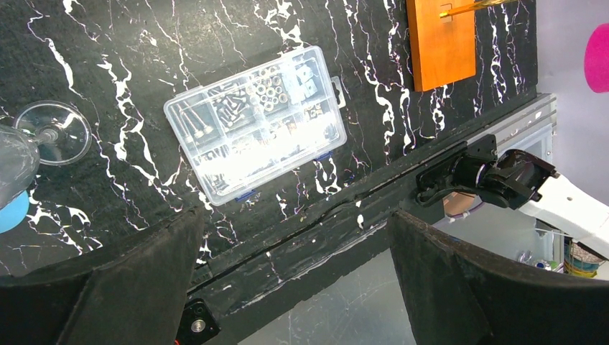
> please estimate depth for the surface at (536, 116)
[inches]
25.9 in
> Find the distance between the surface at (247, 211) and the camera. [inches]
17.6 in
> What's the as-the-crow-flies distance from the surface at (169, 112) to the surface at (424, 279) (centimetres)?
31.2 cm
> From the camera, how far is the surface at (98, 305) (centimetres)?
7.2 cm
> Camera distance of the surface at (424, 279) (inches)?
4.2 in
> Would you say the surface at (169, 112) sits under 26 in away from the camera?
Yep
